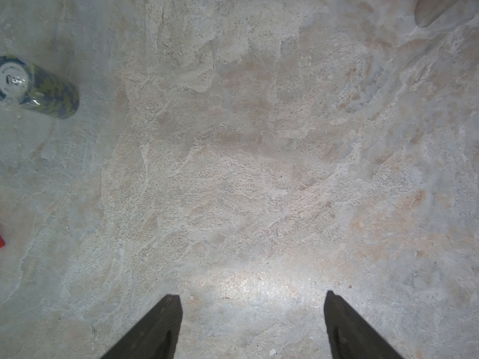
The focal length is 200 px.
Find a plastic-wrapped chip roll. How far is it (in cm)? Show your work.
Position in the image: (27, 87)
Endpoints: (25, 108), (42, 68)
Size in pixels = √((42 − 25)² + (108 − 68)²) = 43 px
Real size ≈ 3.7 cm
Depth = focal length × real size / size in pixels = 200 × 3.7 / 43 = 17.2 cm
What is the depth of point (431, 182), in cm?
22.2
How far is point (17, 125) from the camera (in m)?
0.212
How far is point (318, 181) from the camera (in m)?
0.221
